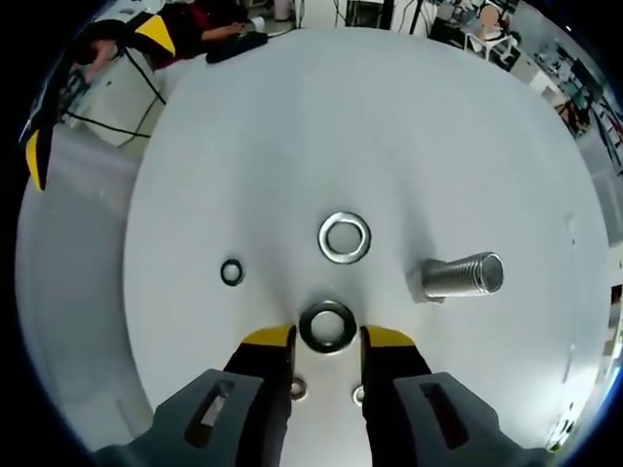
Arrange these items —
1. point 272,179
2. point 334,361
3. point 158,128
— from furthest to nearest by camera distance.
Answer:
point 158,128
point 272,179
point 334,361

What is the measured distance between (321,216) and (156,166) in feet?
0.622

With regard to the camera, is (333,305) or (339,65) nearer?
(333,305)

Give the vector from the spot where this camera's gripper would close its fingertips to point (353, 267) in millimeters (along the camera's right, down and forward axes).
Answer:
(19, -43, 6)

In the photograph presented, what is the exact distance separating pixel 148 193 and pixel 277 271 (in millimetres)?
164

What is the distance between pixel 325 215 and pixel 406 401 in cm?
11.9

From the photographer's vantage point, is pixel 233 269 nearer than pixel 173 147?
Yes

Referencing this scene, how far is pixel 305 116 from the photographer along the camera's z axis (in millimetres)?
166

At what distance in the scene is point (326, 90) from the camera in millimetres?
175

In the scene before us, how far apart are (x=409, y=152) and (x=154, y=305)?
25.4cm

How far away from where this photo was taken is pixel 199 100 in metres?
0.186

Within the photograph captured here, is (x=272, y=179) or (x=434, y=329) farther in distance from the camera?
(x=272, y=179)

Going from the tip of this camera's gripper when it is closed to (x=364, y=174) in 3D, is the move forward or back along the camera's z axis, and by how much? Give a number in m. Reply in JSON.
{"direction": "forward", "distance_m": 0.023}

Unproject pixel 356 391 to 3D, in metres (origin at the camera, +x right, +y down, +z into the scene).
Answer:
(0.026, 0.104, 0.110)

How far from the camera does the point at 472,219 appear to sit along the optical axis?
137mm

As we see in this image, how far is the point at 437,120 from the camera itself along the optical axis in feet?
0.539

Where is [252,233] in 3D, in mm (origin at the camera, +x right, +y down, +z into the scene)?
(-46, -3, 140)

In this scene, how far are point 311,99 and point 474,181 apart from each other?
176 mm

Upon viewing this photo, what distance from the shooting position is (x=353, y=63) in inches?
7.55

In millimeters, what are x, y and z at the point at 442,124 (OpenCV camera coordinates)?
(130, -120, 163)

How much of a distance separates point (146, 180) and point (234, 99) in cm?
13.2

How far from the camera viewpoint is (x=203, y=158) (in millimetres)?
160

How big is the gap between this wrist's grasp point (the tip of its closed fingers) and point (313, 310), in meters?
0.017

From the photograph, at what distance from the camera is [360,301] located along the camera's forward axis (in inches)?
4.97

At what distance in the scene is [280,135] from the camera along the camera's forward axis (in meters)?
0.160

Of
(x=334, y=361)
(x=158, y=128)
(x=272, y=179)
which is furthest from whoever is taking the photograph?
(x=158, y=128)

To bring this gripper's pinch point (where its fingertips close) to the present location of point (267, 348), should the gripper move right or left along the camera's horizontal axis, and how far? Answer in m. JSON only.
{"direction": "left", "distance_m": 0.025}
